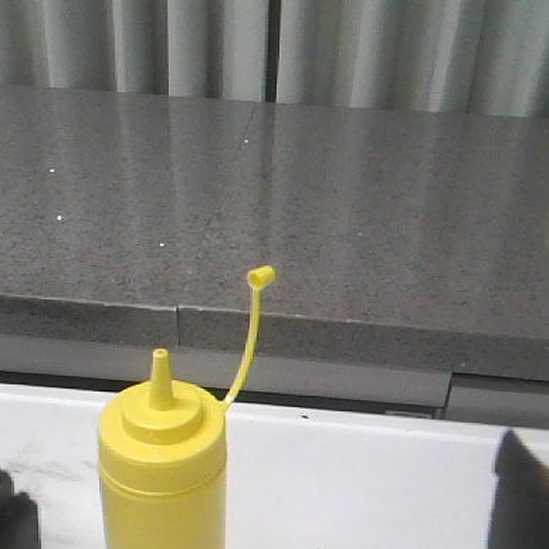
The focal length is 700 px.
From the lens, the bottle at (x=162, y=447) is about 31.2 cm away.
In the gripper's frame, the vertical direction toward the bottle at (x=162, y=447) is down.
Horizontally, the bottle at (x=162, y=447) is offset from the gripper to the left.
